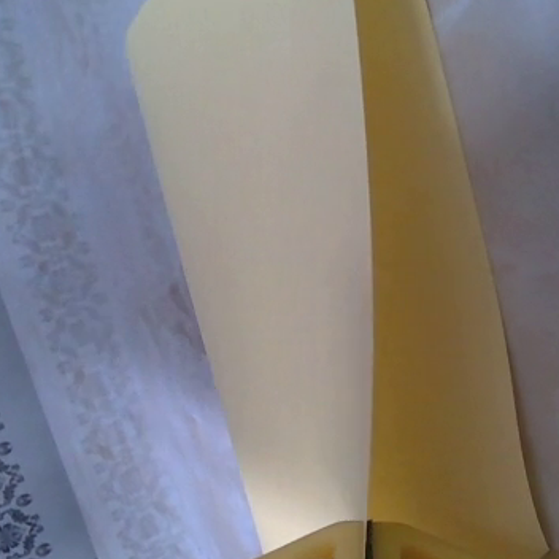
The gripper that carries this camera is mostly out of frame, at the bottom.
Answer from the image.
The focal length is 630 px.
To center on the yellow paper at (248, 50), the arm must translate left.
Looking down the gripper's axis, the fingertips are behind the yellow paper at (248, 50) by 0.04 metres.
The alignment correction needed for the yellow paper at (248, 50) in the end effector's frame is 0.02 metres left and 0.07 metres up.
